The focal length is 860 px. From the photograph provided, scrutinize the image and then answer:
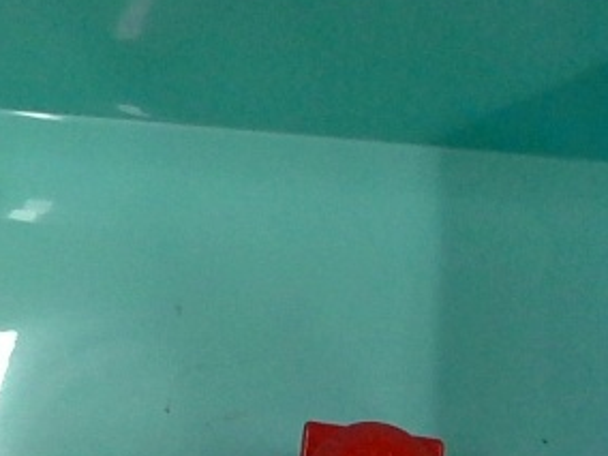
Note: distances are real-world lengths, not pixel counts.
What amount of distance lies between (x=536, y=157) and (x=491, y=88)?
0.035 metres

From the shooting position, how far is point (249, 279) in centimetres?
23.3

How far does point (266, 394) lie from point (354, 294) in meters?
0.036

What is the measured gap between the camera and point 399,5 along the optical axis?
0.644 ft

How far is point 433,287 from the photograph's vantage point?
234 millimetres

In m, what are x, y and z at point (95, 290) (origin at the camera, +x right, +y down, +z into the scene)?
(-0.057, 0.017, 0.231)

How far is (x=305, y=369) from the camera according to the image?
0.223 m

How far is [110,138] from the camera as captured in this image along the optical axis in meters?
0.248

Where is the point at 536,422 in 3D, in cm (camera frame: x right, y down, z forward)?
(5.8, 4.9, 22.1)

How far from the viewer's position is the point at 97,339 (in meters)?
0.225

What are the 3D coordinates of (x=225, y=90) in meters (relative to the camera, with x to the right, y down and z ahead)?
(-0.021, -0.037, 0.231)

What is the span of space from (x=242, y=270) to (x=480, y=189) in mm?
69

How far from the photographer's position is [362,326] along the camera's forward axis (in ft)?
0.752

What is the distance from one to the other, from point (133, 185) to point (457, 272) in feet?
0.304

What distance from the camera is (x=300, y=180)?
24.4cm

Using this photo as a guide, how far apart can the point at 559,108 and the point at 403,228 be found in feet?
0.164

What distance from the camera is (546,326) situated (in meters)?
0.230

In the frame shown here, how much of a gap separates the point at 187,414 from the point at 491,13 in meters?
0.120
